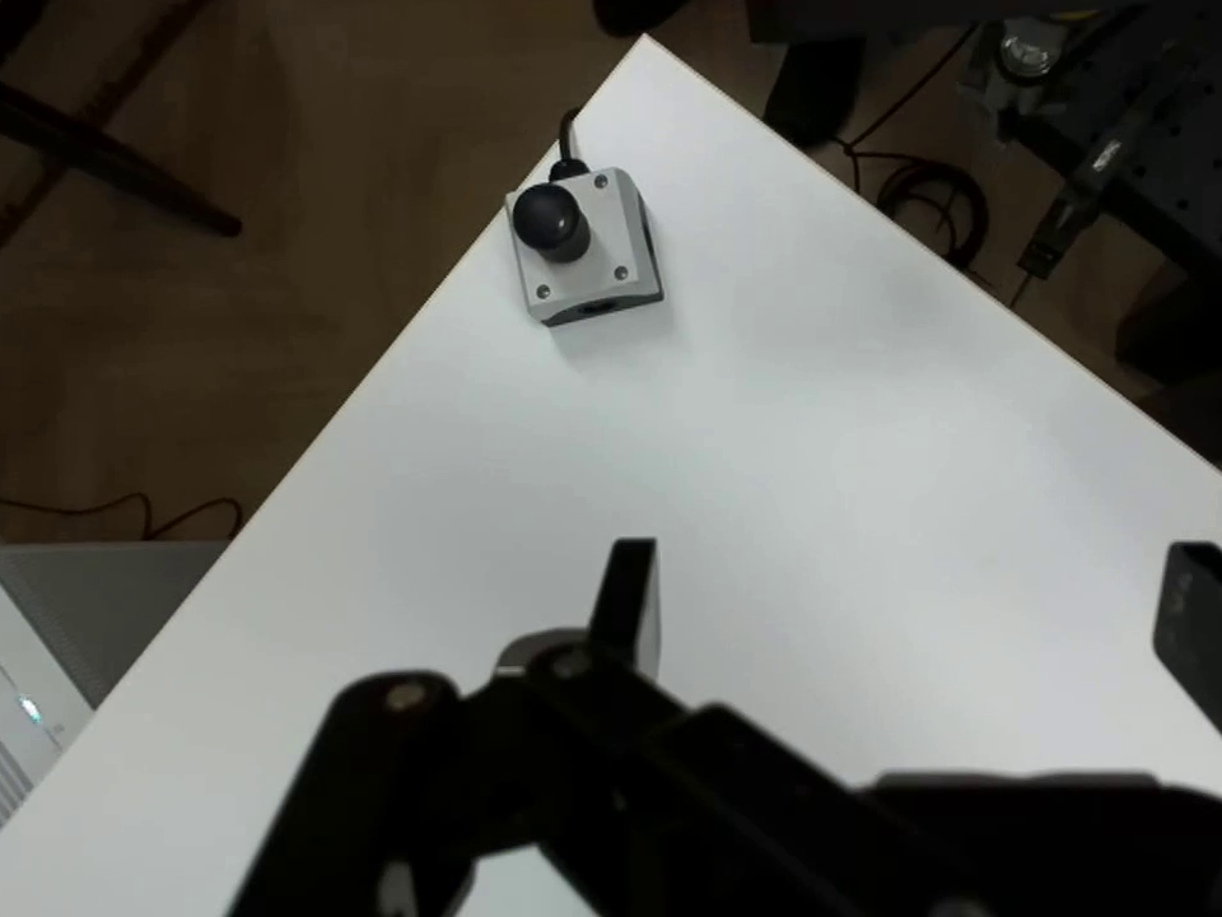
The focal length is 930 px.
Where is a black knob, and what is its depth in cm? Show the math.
Position in the image: (550, 224)
Edge pixels: (522, 193), (582, 253)
Size in pixels = sqrt((582 - 522)^2 + (253 - 193)^2) = 85 px
Physical size: about 4.7 cm
Depth = focal length * physical size / size in pixels = 930 * 4.7 / 85 = 51.4 cm
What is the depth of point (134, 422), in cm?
145.1
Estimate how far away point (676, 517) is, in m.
0.60
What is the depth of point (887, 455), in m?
0.59
